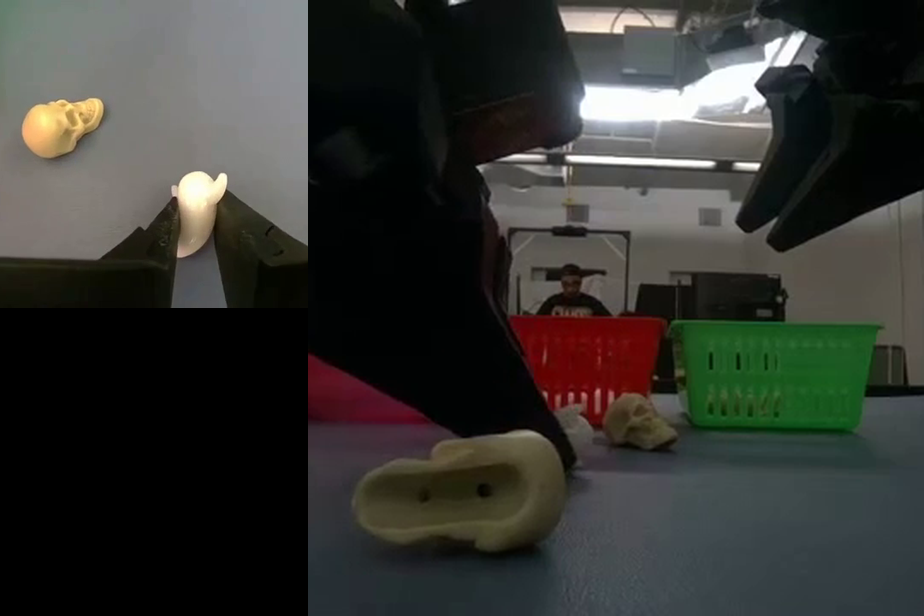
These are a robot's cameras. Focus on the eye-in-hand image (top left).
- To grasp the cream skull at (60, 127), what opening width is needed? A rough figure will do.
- 2cm
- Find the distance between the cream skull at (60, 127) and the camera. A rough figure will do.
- 11cm
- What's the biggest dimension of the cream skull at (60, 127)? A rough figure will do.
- 3cm
